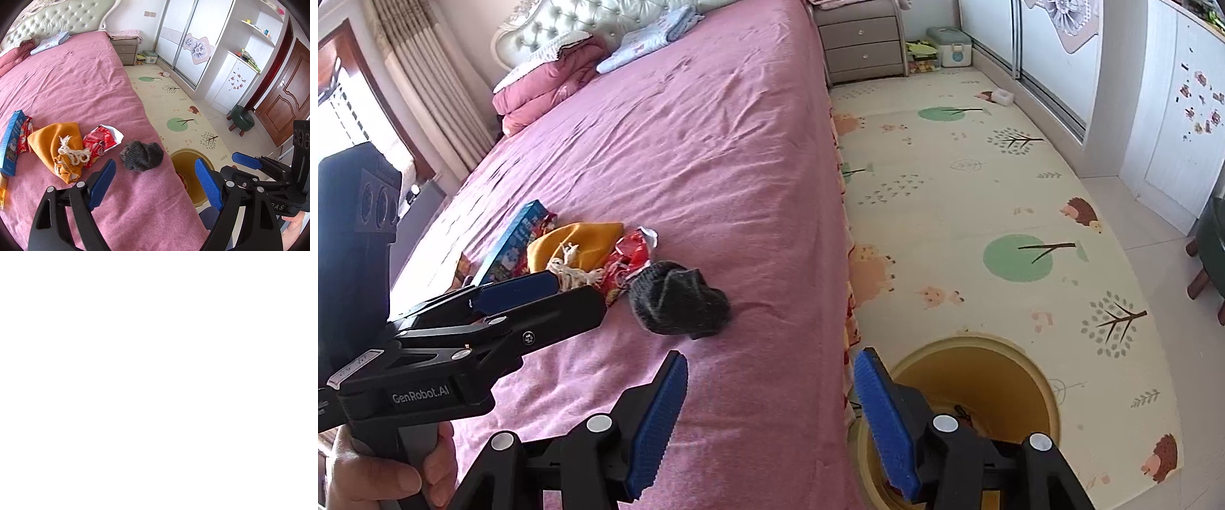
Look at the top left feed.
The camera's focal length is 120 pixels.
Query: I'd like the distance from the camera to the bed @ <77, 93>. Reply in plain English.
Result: Looking through the camera, the bed @ <77, 93> is about 30.1 cm away.
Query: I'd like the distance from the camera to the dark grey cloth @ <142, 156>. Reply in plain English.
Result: Looking through the camera, the dark grey cloth @ <142, 156> is about 18.3 cm away.
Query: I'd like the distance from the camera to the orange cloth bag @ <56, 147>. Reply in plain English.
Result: Looking through the camera, the orange cloth bag @ <56, 147> is about 15.1 cm away.
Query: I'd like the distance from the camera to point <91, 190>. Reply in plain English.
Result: Looking through the camera, point <91, 190> is about 6.5 cm away.
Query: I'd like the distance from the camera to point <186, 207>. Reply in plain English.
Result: Looking through the camera, point <186, 207> is about 18.0 cm away.
